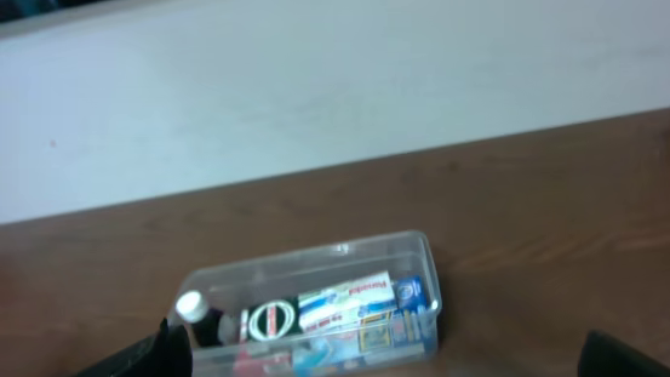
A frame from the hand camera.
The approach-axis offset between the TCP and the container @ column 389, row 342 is 26.7 centimetres.
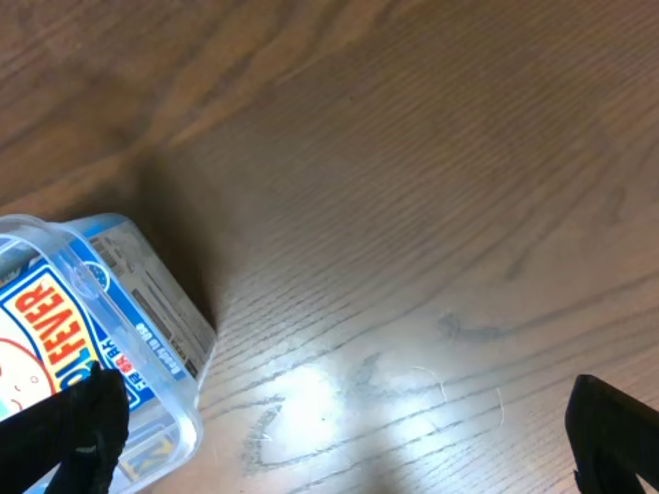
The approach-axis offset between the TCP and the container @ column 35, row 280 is 12.5 centimetres.
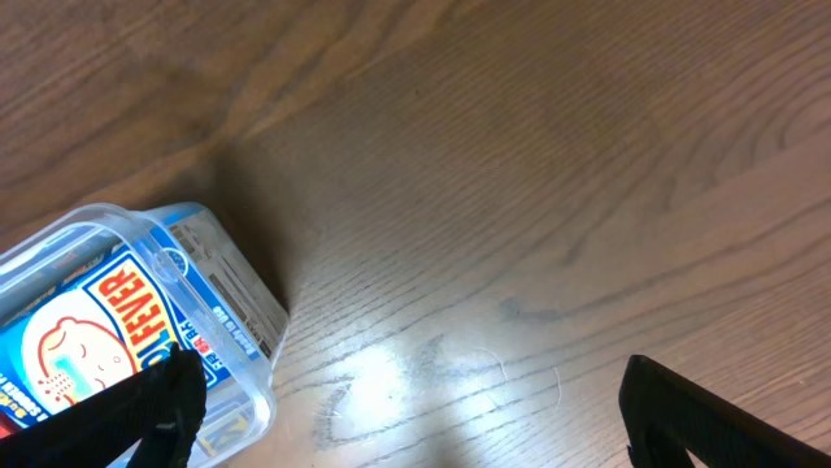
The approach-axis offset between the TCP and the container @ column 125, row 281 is 12.2 centimetres.
